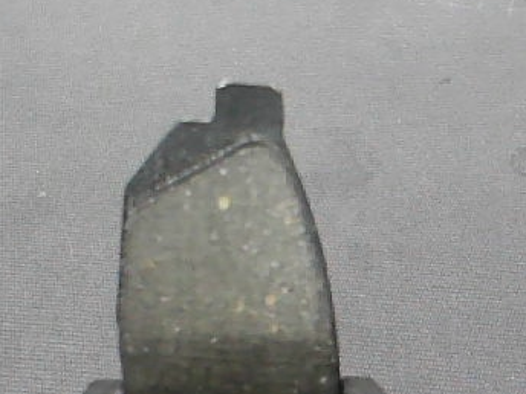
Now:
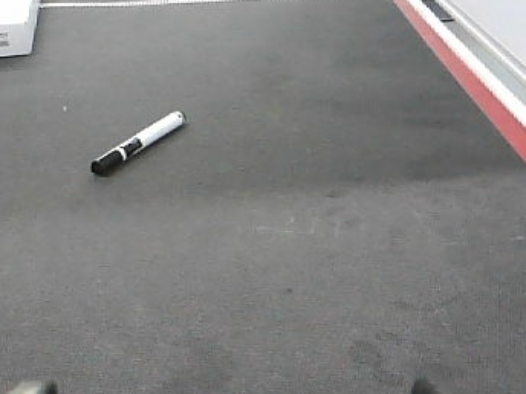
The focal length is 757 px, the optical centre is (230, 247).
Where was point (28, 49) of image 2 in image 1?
out of view
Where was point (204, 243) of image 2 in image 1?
[352, 12]
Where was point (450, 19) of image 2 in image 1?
out of view
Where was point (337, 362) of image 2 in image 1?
[494, 171]
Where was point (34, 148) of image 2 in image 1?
out of view
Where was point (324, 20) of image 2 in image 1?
out of view
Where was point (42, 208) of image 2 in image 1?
out of view
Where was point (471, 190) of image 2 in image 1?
out of view
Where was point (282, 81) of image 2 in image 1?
out of view
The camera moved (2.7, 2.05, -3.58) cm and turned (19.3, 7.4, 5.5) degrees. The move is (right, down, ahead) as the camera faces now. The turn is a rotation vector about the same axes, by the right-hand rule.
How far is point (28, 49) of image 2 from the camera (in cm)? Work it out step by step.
Same point in image 1: out of view, so can't triangulate
Depth by eye: about 105.1 cm
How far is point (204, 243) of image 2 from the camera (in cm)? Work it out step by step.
Same point in image 1: (352, 12)
Lens distortion: small
Corrected for the turn = (352, 12) rotated by (-19.3, -7.4, -5.5) degrees = (239, 270)
Parallax in x = 239 - 204 = 35 px
Pixels from centre = 239 - 230 = 9 px
Depth = (focal length * move right - pixels from centre * move ahead) / parallax = (757 * 2.7 - 9 * (-3.58)) / 35 = (2043.9 - (-32.22)) / 35 = 2076.12 / 35 = 59.3 cm
